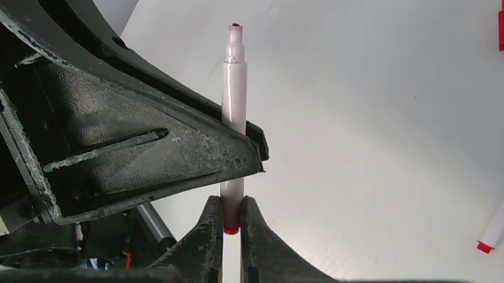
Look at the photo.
The red cap seen at (481, 246), left or right of the fingertips, and how much?
6.1in to the right, roughly.

Work out how far the gripper fingertips are from the white pen seen at (233, 103).
The white pen seen at (233, 103) is 1.8in away.

Distance the end effector must still advance to come level with the red cap seen at (481, 246)?
About 0.5in.

